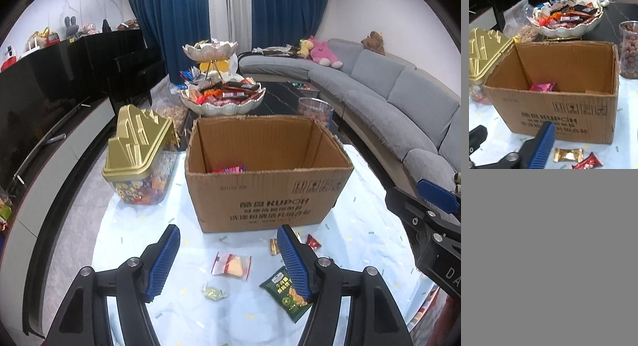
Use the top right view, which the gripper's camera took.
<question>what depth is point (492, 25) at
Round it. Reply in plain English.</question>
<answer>From the viewpoint of this photo, point (492, 25) is 170 centimeters away.</answer>
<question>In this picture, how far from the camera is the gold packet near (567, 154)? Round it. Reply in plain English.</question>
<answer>Looking through the camera, the gold packet near (567, 154) is about 31 centimeters away.</answer>
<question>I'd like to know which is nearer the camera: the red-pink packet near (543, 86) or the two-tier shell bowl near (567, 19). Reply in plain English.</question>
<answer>In the depth comparison of the red-pink packet near (543, 86) and the two-tier shell bowl near (567, 19), the closer one is the red-pink packet.</answer>
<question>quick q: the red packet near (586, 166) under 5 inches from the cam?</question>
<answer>No.</answer>
